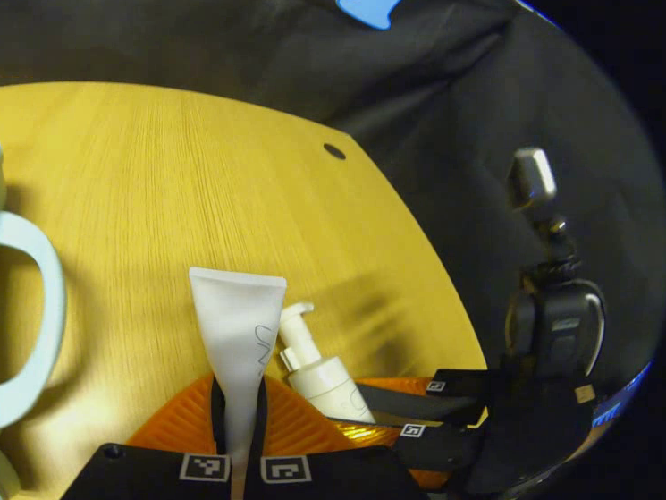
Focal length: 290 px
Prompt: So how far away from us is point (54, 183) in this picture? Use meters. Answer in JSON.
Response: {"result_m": 0.17}

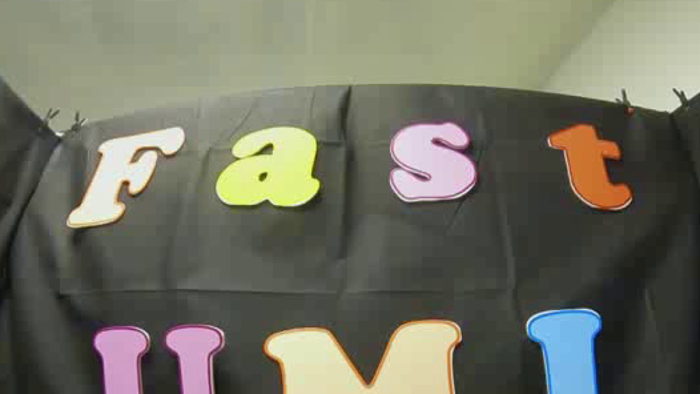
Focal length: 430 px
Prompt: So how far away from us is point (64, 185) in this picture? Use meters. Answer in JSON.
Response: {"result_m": 1.02}

